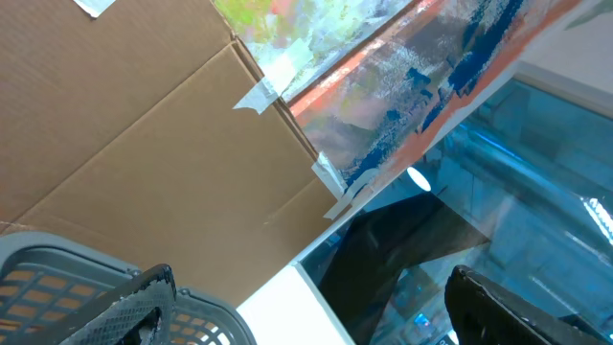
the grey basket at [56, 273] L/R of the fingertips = Left
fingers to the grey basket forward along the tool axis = 20.0cm
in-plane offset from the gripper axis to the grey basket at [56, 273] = 29.5cm to the left, 19.2cm down
